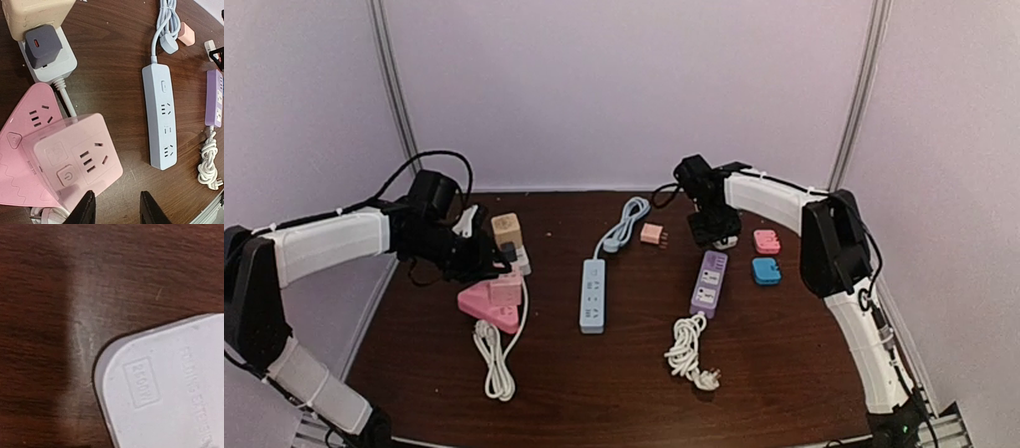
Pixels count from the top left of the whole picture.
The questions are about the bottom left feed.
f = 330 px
Query: For this image, determine the depth of the white two-pin plug at (x=181, y=410). A rough figure will do. Spell it out.
Result: One hundred one millimetres.
Query: How far is the white two-pin plug at (x=181, y=410) located from the spot at (x=148, y=368)? A rough figure will do. Spell it out.
Result: Eighteen millimetres.
Query: Please report the distance between the lens and the spot at (x=38, y=376). A rough figure will do. Spell it out.
Result: One hundred eight millimetres.
Query: Guess how far the spot at (x=144, y=281) is from the lens. A rough figure will do. Spell it out.
Result: One hundred fourteen millimetres.
Query: Depth reading at the spot at (x=180, y=413)? A rough figure will do. Spell it out.
Result: One hundred one millimetres.
